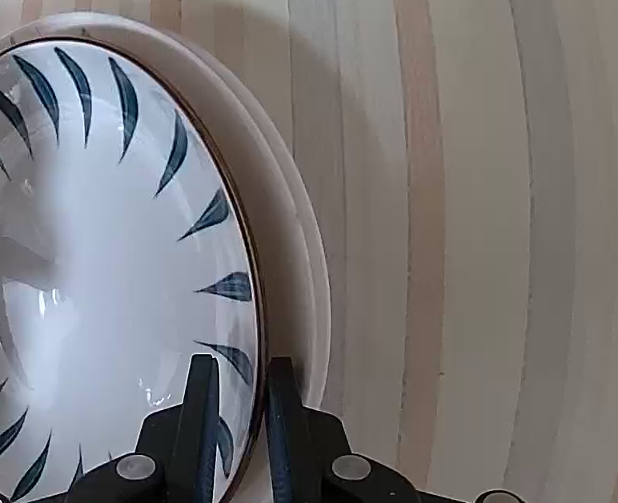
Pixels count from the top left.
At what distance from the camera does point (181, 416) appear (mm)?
93
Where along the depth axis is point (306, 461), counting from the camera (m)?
0.080
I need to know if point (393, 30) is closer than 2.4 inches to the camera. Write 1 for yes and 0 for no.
0
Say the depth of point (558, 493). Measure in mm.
142
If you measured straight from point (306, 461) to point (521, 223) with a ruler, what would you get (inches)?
4.0
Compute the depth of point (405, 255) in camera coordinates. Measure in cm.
15.3
